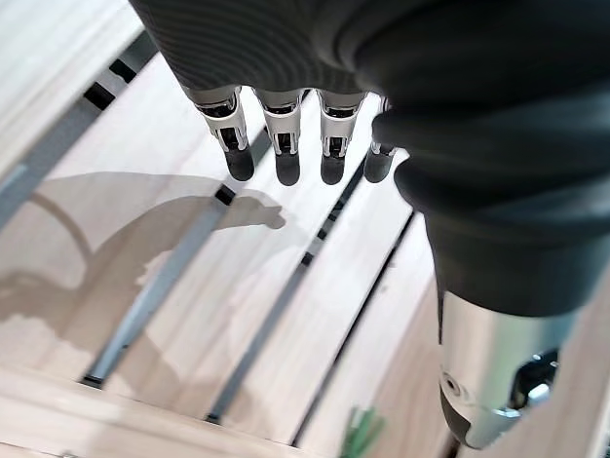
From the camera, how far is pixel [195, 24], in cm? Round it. About 7 cm
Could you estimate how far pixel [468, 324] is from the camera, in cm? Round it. About 6 cm
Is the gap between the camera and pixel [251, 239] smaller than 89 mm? No
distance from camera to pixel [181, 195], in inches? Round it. About 7 in
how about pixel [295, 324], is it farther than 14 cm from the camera Yes
